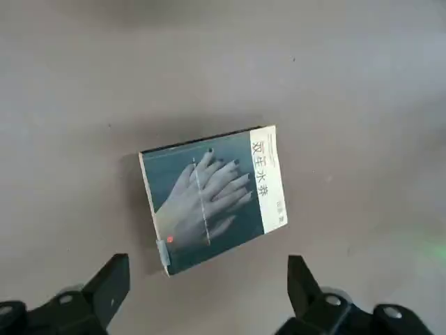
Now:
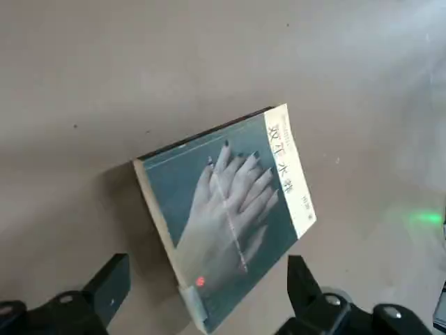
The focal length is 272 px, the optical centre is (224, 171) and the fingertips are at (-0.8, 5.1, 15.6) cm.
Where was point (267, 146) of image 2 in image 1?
[249, 157]
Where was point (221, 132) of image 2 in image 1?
[207, 141]
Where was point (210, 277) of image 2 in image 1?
[178, 238]
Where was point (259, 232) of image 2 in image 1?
[227, 219]
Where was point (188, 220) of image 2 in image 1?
[168, 197]
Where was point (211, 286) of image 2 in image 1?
[178, 245]
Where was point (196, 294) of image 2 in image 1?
[165, 246]
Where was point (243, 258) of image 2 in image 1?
[208, 234]
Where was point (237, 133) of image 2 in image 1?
[221, 144]
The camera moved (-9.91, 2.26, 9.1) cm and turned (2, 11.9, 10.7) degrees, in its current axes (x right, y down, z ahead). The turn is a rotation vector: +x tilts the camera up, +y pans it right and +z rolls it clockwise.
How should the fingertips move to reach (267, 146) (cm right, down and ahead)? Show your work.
Same point in image 1: (249, 157)
Lens distortion: small
Corrected for the turn = (249, 157) rotated by (-2, -11.9, -10.7) degrees = (190, 167)
Parallax in x = 190 - 267 = -77 px
Pixels from centre = 190 - 224 = -34 px
Depth = (focal length · move right - pixels from centre · move ahead) / parallax = (272 · (-9.91) - (-34) · 9.1) / (-77) = (-2695.52 - (-309.4)) / (-77) = -2386.12 / (-77) = 31.0 cm
Right of the camera = (x - centre x) · depth / focal length = (267 - 224) · 31.0 / 272 = 4.9 cm
Down from the camera = (y - centre y) · depth / focal length = (146 - 171) · 31.0 / 272 = -2.8 cm
Offset = (right, down, depth) - fingertips = (4.9, -2.8, 31.0) - (-0.8, 5.1, 15.6) = (5.7, -7.9, 15.4) cm
Between the fingers? no
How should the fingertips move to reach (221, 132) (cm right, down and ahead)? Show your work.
Same point in image 1: (207, 141)
Lens distortion: small
Corrected for the turn = (207, 141) rotated by (-2, -11.9, -10.7) degrees = (144, 159)
Parallax in x = 144 - 221 = -77 px
Pixels from centre = 144 - 224 = -80 px
Depth = (focal length · move right - pixels from centre · move ahead) / parallax = (272 · (-9.91) - (-80) · 9.1) / (-77) = (-2695.52 - (-728)) / (-77) = -1967.52 / (-77) = 25.6 cm
Right of the camera = (x - centre x) · depth / focal length = (221 - 224) · 25.6 / 272 = -0.3 cm
Down from the camera = (y - centre y) · depth / focal length = (132 - 171) · 25.6 / 272 = -3.7 cm
Offset = (right, down, depth) - fingertips = (-0.3, -3.7, 25.6) - (-0.8, 5.1, 15.6) = (0.5, -8.8, 10.0) cm
Between the fingers? no
